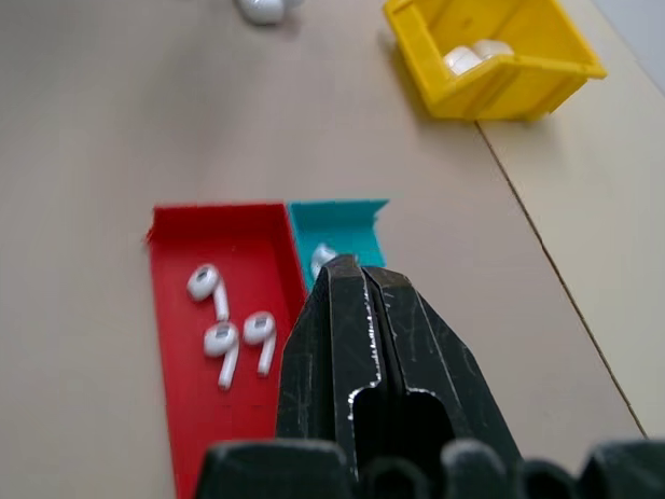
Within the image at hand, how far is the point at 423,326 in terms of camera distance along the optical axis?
0.069 m

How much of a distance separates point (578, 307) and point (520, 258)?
0.059 meters

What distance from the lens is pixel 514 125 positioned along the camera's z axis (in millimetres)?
418

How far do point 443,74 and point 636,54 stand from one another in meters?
0.436

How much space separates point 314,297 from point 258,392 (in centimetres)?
15.9

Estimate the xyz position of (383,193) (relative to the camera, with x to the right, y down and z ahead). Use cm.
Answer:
(3.7, -4.1, 31.3)

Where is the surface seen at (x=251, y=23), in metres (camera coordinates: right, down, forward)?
(-0.066, -0.186, 0.348)

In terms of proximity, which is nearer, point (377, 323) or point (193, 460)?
point (377, 323)

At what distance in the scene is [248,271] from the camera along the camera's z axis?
246 millimetres

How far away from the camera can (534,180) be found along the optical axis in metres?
0.388

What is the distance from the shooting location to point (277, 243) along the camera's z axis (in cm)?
25.2

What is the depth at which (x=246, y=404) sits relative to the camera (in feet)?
0.698

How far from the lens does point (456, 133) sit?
0.381 m

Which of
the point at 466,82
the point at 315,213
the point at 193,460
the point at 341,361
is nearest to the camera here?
the point at 341,361

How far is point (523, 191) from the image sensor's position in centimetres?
37.6

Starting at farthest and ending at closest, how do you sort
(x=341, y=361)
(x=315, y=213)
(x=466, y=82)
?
(x=466, y=82) → (x=315, y=213) → (x=341, y=361)

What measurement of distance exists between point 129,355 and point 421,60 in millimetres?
305

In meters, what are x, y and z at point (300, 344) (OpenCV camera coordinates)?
(-0.005, 0.015, 0.066)

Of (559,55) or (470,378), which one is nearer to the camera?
(470,378)

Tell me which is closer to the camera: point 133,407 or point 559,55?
point 133,407

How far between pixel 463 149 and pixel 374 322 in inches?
13.38

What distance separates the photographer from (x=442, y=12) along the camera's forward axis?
393 mm

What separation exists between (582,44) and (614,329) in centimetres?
25.0
